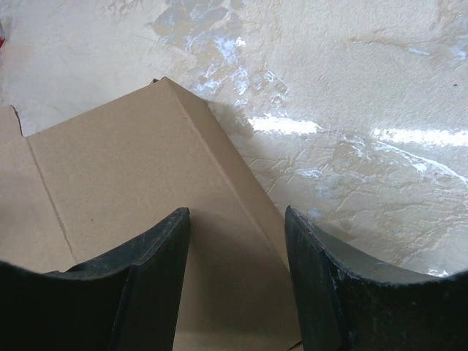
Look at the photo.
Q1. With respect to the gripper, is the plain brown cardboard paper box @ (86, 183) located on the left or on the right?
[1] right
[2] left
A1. 2

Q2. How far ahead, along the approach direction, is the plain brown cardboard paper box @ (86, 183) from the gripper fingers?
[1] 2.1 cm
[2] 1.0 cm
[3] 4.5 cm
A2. 1

